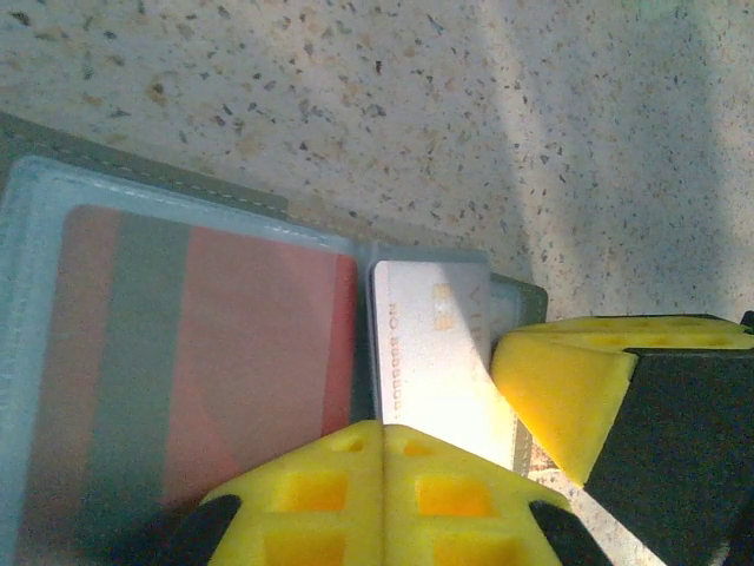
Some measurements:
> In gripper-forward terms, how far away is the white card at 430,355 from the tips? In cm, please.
2.8 centimeters
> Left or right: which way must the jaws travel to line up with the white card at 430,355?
Right
